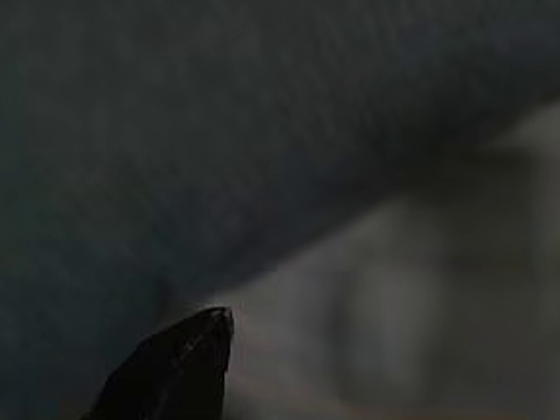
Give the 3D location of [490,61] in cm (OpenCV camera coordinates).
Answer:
(5.2, -3.7, 19.0)

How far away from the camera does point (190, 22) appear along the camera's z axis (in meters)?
0.203

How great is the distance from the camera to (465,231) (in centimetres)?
23.1

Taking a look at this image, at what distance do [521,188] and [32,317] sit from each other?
0.138 meters

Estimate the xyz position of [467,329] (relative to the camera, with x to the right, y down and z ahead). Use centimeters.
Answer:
(5.7, 3.6, 23.5)

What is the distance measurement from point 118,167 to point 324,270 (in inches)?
2.91

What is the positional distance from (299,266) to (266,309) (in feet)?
0.069

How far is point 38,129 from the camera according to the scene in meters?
0.210

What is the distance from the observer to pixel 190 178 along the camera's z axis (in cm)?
19.3

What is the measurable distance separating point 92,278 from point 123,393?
4.72 inches

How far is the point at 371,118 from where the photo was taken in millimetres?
195

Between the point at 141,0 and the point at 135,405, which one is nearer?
the point at 135,405

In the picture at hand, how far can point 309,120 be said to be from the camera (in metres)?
0.197

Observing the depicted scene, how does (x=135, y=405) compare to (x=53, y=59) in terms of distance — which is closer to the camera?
(x=135, y=405)

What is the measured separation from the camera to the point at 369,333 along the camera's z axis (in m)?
0.247

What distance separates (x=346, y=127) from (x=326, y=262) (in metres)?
0.054

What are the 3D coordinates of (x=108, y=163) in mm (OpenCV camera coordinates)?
(-40, -11, 199)

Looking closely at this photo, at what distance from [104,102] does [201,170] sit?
0.104 ft

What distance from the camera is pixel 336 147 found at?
200mm

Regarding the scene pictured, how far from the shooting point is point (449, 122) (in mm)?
195
